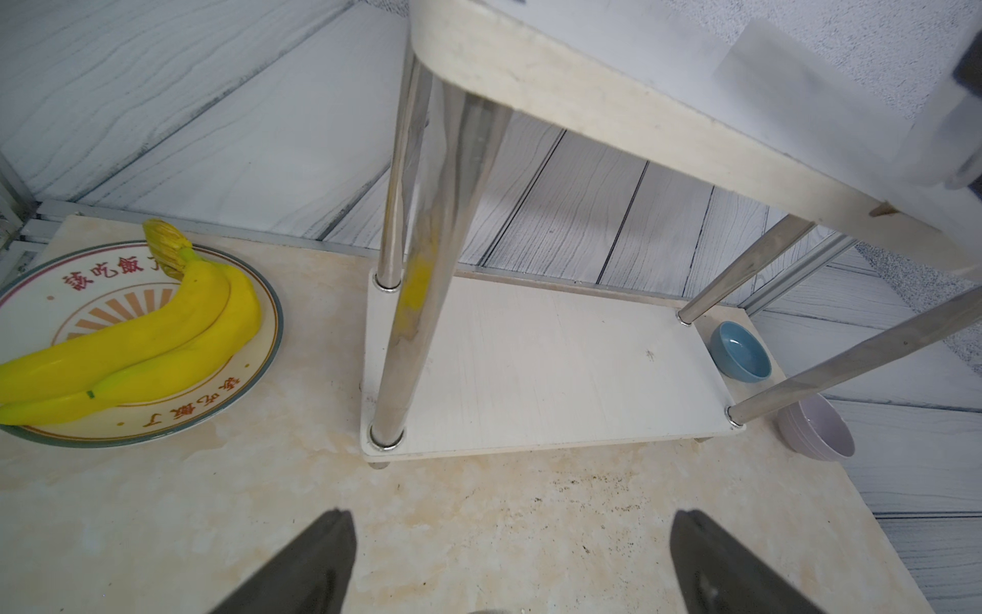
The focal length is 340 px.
- Left or right of the claw is the plate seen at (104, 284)?
- Left
- What is the forward (approach-axis) distance from the jaw tips to the plate?
- ~0.235m
